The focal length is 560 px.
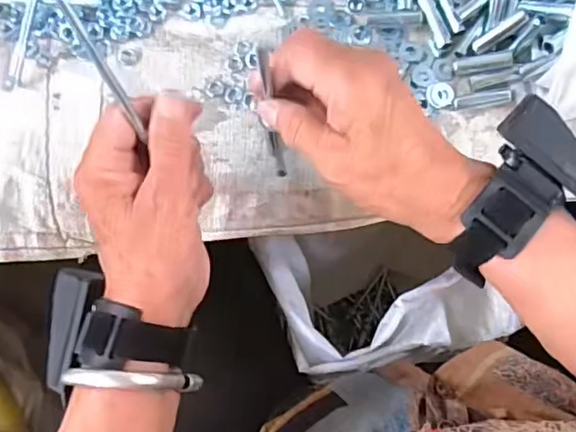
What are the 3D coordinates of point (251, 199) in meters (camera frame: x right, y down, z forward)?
(-0.026, -0.012, 0.431)

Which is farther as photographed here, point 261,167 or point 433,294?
point 433,294

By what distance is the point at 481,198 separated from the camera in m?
0.280

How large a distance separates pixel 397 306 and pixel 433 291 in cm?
3.7

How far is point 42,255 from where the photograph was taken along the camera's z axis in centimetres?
43.1

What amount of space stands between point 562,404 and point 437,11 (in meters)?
0.310

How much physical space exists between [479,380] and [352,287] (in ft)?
1.412

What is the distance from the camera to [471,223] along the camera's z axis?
28.2cm

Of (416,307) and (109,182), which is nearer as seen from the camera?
(109,182)

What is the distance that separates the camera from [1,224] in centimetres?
42.5

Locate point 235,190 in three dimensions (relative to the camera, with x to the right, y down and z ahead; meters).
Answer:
(-0.038, -0.018, 0.431)

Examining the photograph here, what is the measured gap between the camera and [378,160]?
28.3 cm

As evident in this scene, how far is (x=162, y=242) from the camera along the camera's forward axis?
31.1 cm

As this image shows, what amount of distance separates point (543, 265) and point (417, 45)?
0.226 metres

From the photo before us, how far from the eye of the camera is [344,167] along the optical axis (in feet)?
0.966

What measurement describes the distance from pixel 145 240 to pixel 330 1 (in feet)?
0.844

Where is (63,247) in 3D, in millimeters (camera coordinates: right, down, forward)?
(-160, 24, 431)

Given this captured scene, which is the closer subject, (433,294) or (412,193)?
(412,193)

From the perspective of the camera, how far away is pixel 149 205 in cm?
31.4

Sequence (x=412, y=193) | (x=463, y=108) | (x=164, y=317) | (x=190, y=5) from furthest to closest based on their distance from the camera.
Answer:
(x=190, y=5), (x=463, y=108), (x=164, y=317), (x=412, y=193)

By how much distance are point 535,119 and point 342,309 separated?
57.9 centimetres

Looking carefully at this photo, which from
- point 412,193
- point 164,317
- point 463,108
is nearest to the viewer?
point 412,193

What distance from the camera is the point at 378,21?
17.48 inches
